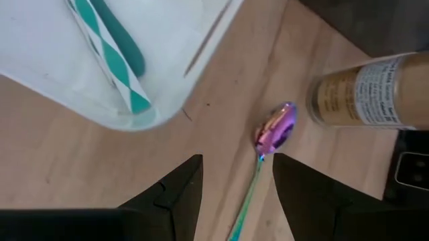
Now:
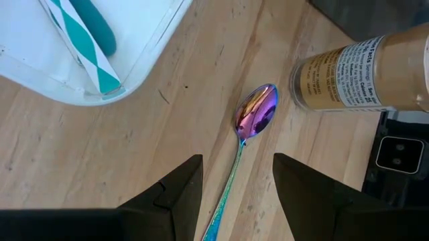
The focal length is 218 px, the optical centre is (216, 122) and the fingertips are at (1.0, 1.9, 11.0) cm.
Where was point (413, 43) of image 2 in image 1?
out of view
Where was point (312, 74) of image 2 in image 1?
[330, 92]
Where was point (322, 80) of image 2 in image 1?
[340, 98]
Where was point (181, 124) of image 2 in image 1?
[202, 141]
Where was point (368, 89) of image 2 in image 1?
[388, 108]
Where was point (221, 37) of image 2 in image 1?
[241, 54]
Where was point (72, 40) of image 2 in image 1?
[108, 64]
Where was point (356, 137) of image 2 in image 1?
[375, 154]
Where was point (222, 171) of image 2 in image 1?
[241, 187]
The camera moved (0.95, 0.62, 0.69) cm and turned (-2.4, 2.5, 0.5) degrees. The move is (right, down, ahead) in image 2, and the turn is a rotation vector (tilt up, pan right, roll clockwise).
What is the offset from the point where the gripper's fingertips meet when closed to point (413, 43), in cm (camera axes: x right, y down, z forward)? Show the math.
Same point in image 1: out of view, so can't triangulate
Depth ≈ 13.3 cm
Right of the camera ≈ 12.2 cm
Down from the camera ≈ -4.9 cm
From the fingertips = (right, down, depth) - fingertips = (12.2, -4.9, 13.3) - (1.0, 1.9, 11.0) = (11.2, -6.8, 2.3) cm
Between the fingers? no
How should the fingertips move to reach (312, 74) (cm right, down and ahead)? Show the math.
Same point in image 1: (330, 92)
Lens distortion: small
Without the rotation = (330, 92) rotated by (2.4, -2.5, -0.5) degrees = (319, 82)
Parallax in y = 82 - 74 = 8 px, too small to triangulate
Depth ≈ 20.2 cm
Right of the camera = (x - centre x) · depth / focal length = (312 - 216) · 20.2 / 218 = 8.9 cm
Down from the camera = (y - centre y) · depth / focal length = (74 - 122) · 20.2 / 218 = -4.4 cm
From the fingertips = (right, down, depth) - fingertips = (8.9, -4.4, 20.2) - (1.0, 1.9, 11.0) = (7.9, -6.3, 9.2) cm
Between the fingers? no
